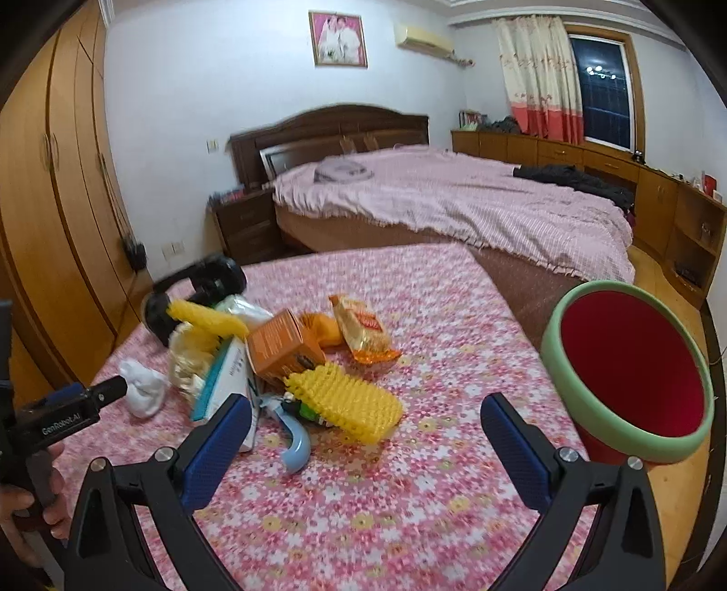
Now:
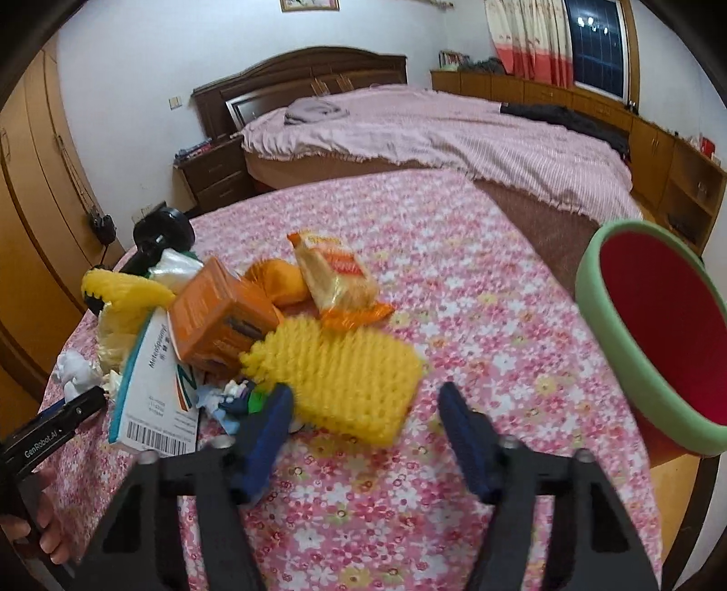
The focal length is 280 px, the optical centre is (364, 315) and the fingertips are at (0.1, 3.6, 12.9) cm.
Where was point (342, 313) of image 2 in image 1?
[365, 354]
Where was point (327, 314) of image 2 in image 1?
[356, 353]
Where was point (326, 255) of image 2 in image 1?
[357, 314]
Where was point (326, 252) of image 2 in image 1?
[357, 312]
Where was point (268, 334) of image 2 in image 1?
[317, 366]
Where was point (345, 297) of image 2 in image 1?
[368, 343]
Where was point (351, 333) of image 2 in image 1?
[370, 367]
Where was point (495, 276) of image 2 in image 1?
[475, 333]
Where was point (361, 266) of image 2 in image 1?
[380, 324]
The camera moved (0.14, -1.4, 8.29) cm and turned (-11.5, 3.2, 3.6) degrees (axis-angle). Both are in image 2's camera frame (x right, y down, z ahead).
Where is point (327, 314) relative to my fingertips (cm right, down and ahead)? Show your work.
In image 1: (356, 353)
Lens distortion: small
Without the rotation = (356, 353) rotated by (11.5, -3.2, -3.6) degrees = (341, 298)
Shift in y = 298 − 314 = -16 px
Pixels from centre = 298 − 315 = -17 px
Depth = (focal length × move down − pixels from centre × move ahead) ÷ shift = (280 × (-1.4) − (-17) × 8.29) ÷ (-16) = (-392 − (-140.93)) ÷ (-16) = -251.07 ÷ (-16) = 15.7 cm
Right of the camera = (x − centre x) × depth ÷ focal length = (327 − 364) × 15.7 ÷ 280 = -2.1 cm
Down from the camera = (y − centre y) × depth ÷ focal length = (314 − 315) × 15.7 ÷ 280 = -0.1 cm
Offset = (right, down, depth) − fingertips = (-2.1, -0.1, 15.7) − (0.1, 3.6, 12.9) = (-2.2, -3.7, 2.8) cm
Between the fingers? no
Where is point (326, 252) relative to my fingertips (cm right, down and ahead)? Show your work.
In image 1: (357, 312)
Lens distortion: small
Without the rotation = (357, 312) rotated by (11.5, -3.2, -3.6) degrees = (339, 256)
Shift in x = 339 − 326 = 13 px
Pixels from centre = 339 − 364 = -25 px
Depth = (focal length × move right − pixels from centre × move ahead) ÷ shift = (280 × 0.14 − (-25) × 8.29) ÷ 13 = (39.2 − (-207.25)) ÷ 13 = 246.45 ÷ 13 = 19.0 cm
Right of the camera ≈ -2.7 cm
Down from the camera ≈ -4.4 cm
Offset = (right, down, depth) − fingertips = (-2.7, -4.4, 19.0) − (0.1, 3.6, 12.9) = (-2.8, -8.0, 6.1) cm
Between the fingers? no
